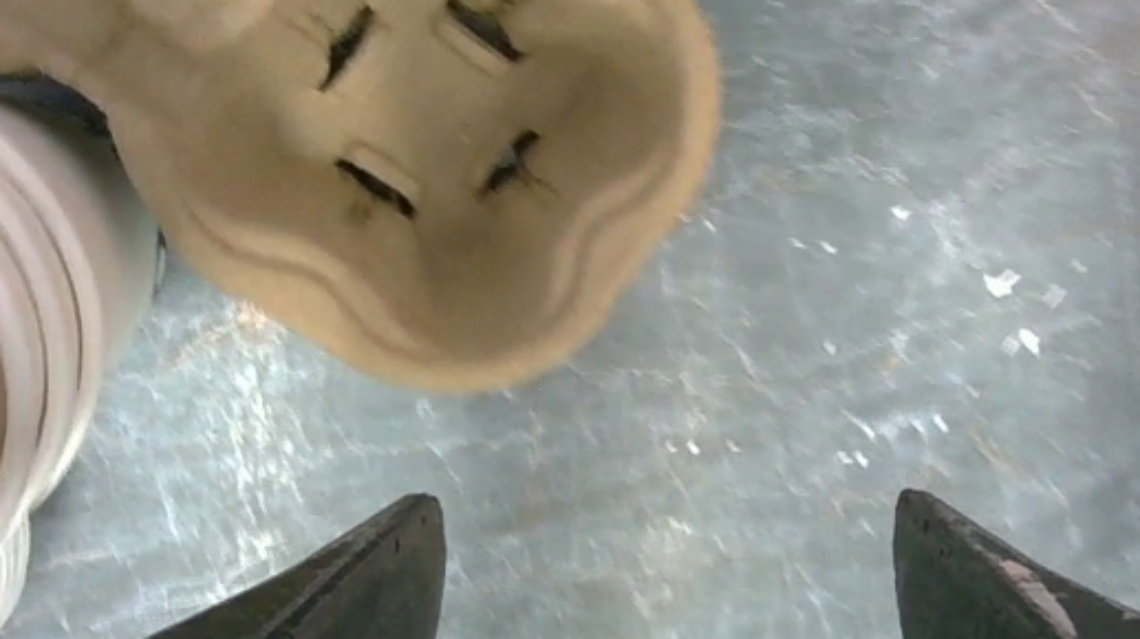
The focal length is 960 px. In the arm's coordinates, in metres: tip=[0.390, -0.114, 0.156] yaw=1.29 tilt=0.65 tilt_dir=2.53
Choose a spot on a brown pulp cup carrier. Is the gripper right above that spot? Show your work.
Brown pulp cup carrier: pixel (384, 47)
Going straight down, the gripper lands at: (550, 328)
Error right in the picture ≈ -0.041 m
Error up in the picture ≈ 0.077 m
Picture right, in the arm's axes = (cos(yaw), sin(yaw)) = (cos(1.29), sin(1.29)) = (0.277, 0.961)
Picture up, in the arm's axes = (-sin(yaw), cos(yaw)) = (-0.961, 0.277)
Move = error right × picture right + error up × picture up = -0.041 × (0.277, 0.961) + 0.077 × (-0.961, 0.277) = (-0.085, -0.018) m
New position = tip + move = (0.390, -0.114) + (-0.085, -0.018) = (0.305, -0.132) m
Length of the move = √((-0.085)² + (-0.018)²) = 0.087 m
Lined up (within 0.02 m)? 0.087 ≥ 0.02, so no
